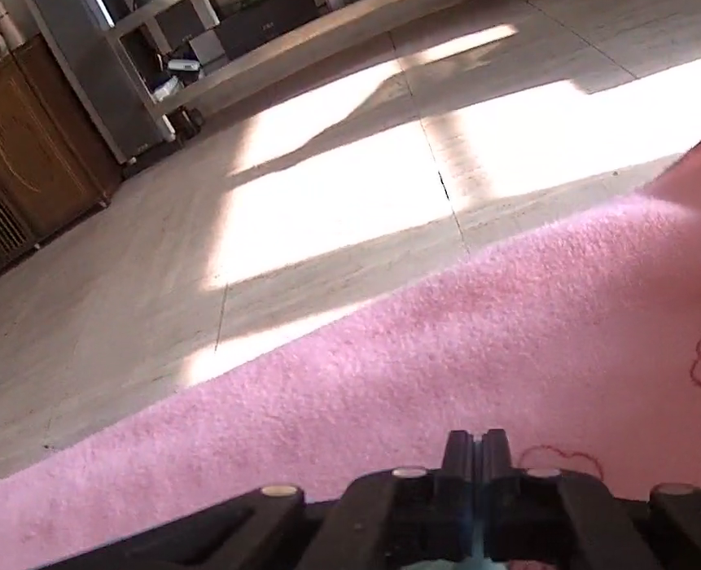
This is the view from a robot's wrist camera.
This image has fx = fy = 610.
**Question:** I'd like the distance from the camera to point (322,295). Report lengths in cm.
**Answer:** About 98.7 cm

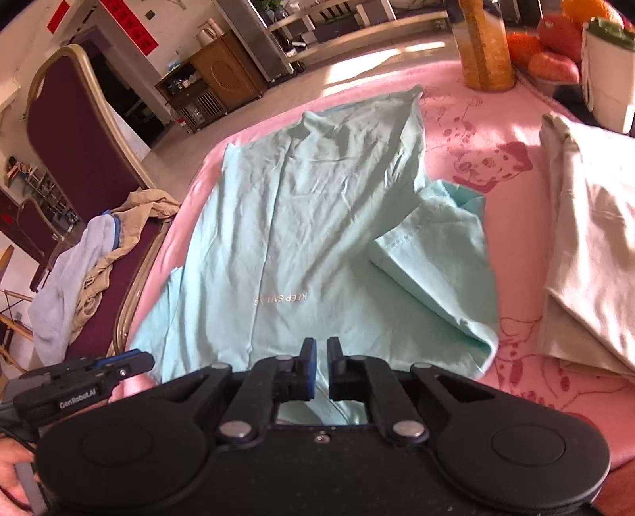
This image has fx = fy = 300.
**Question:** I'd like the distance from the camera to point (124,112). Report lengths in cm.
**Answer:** About 299.6 cm

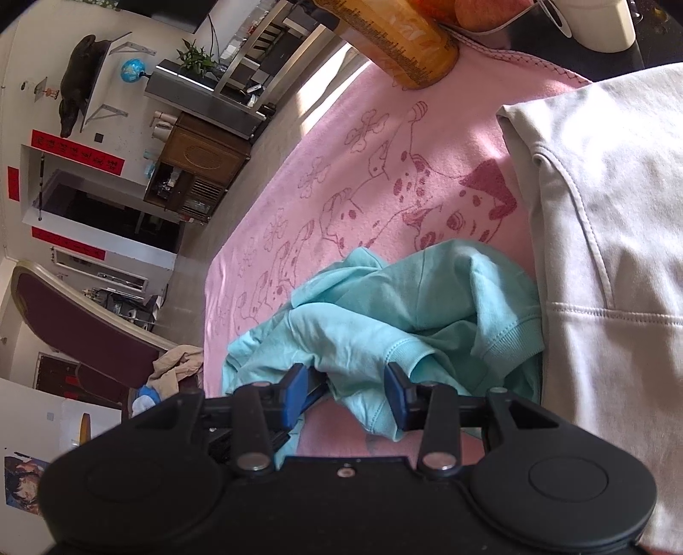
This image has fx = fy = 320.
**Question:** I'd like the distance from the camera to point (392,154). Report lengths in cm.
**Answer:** About 30.9 cm

